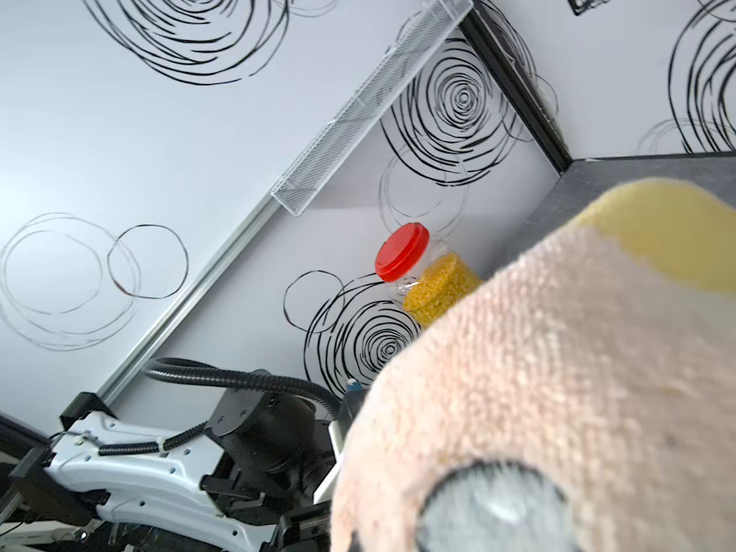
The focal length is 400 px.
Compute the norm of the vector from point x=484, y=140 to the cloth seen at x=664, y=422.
About 33.1 inches
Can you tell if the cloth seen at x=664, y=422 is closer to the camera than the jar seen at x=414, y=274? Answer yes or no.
Yes
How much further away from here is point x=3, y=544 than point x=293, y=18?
About 17.0 inches
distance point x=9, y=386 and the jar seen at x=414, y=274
About 26.4 inches
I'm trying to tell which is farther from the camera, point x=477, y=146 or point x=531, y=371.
Point x=477, y=146
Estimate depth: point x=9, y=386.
About 28.3 inches
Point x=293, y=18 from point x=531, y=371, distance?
About 30.5 inches
